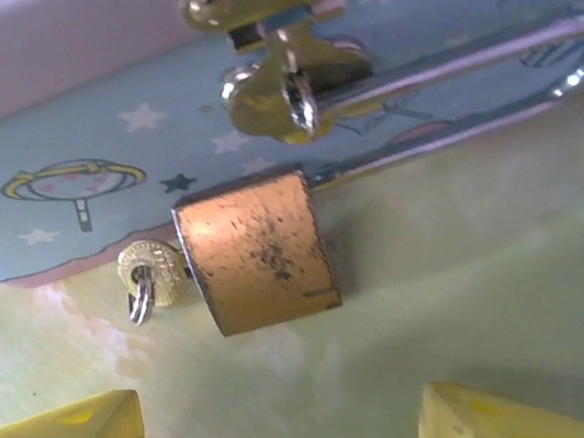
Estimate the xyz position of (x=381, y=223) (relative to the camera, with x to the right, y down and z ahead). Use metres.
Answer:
(0.020, 0.001, 0.111)

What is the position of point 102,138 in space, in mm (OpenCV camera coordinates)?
(-28, -12, 71)

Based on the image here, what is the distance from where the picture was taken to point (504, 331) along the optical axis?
100mm

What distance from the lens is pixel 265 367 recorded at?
104 mm

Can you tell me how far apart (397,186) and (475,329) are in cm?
3.4

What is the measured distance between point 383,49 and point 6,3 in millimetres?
50

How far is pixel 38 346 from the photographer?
0.370 feet

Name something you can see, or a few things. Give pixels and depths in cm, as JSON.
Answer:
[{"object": "clasp", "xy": [286, 94], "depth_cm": 7.2}, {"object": "padlock", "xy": [258, 251], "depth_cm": 9.4}, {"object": "tin", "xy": [51, 152], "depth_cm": 7.0}]

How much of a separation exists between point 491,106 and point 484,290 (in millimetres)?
38

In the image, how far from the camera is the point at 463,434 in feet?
0.24

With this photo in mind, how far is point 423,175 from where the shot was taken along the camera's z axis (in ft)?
0.37

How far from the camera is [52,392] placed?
0.11 m

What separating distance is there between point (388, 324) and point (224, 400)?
0.04m

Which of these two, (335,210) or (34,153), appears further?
(335,210)

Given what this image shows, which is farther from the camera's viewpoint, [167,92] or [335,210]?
[335,210]

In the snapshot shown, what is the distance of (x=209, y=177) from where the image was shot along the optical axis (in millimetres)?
92

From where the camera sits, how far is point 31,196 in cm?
7.9
